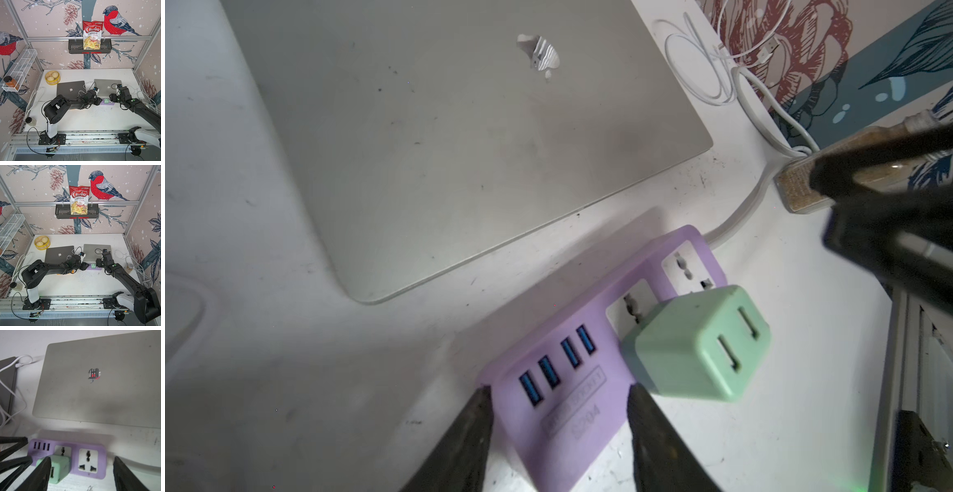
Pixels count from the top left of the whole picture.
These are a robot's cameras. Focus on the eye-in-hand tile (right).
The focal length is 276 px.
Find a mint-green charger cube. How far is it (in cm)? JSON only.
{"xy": [697, 354], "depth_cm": 9.4}
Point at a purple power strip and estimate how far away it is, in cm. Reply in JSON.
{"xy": [575, 404], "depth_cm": 11.2}
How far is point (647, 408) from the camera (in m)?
0.08
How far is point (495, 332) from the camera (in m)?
0.14
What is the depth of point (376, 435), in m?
0.11
